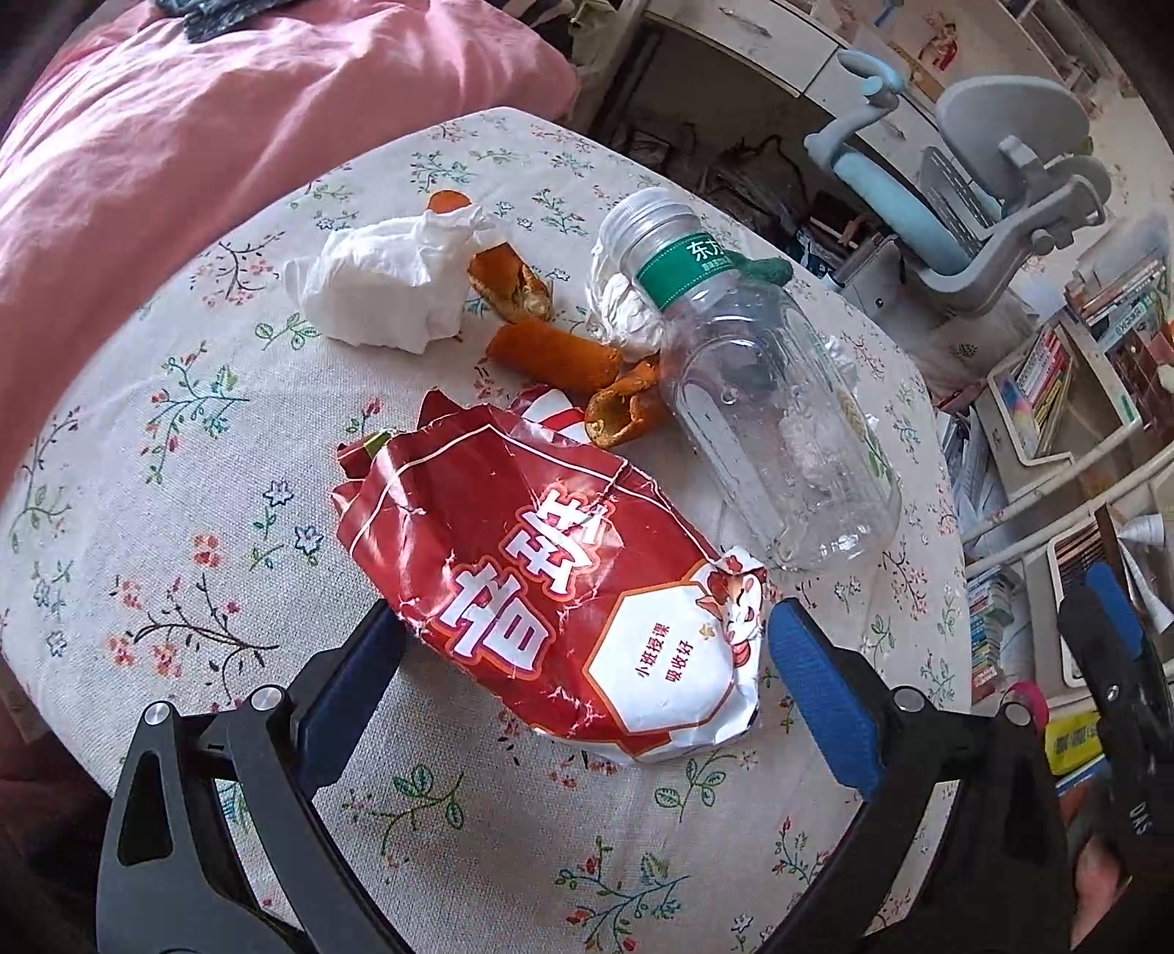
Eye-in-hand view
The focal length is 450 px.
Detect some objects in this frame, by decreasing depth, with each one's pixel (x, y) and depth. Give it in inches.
crumpled white tissue: [620, 316]; 7.0 in
orange peel piece: [497, 274]; 6.8 in
orange peel piece: [563, 360]; 6.5 in
orange peel piece: [627, 409]; 6.1 in
clear plastic bottle: [752, 385]; 5.6 in
red snack bag: [545, 566]; 4.8 in
crumpled white tissue: [402, 283]; 4.7 in

